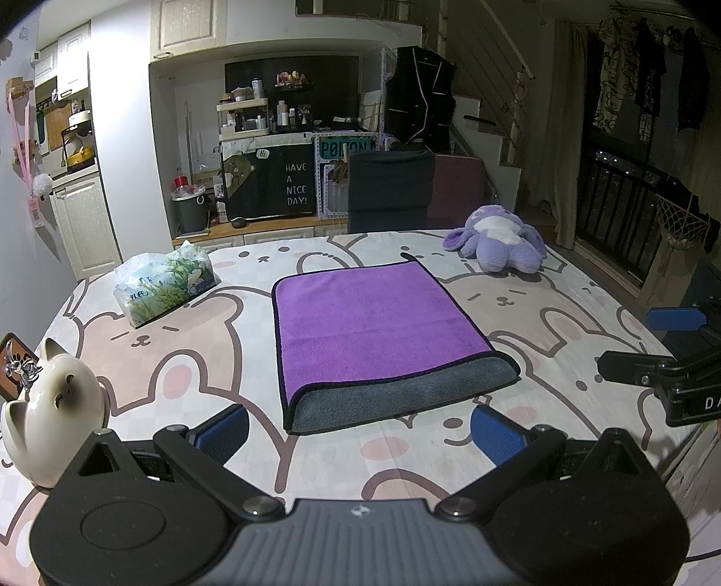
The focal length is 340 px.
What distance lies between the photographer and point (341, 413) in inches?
13.99

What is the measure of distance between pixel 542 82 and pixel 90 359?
3.456 metres

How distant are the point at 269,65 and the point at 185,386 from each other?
239.8 centimetres

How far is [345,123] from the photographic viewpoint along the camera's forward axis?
210.0 centimetres

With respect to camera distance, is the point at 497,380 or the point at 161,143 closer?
the point at 497,380

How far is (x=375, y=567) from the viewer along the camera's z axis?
4.4cm

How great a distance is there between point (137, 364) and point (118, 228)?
206.6 centimetres

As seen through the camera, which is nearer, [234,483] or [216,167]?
[234,483]

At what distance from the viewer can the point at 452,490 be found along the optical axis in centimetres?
29.9

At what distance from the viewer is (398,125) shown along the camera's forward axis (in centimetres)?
185.3

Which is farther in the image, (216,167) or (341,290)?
(216,167)

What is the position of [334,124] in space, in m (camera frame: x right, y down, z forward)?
(-0.180, -1.473, 2.100)

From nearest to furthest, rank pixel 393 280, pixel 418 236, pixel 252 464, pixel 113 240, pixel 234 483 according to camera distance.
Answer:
pixel 234 483 < pixel 252 464 < pixel 393 280 < pixel 418 236 < pixel 113 240

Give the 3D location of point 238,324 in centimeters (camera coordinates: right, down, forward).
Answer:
(-18.7, -0.6, 49.8)

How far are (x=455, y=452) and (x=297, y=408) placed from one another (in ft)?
0.583

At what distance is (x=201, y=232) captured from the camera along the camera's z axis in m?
2.077

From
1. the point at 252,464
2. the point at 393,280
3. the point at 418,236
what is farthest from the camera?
the point at 418,236

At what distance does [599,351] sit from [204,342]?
63.6cm

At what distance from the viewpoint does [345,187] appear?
2.093 meters

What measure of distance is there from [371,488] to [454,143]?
7.682ft

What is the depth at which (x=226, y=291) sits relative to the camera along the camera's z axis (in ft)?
1.880

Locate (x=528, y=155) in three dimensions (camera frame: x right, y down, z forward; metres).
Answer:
(1.562, -1.598, 2.515)

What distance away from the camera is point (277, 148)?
6.248 ft
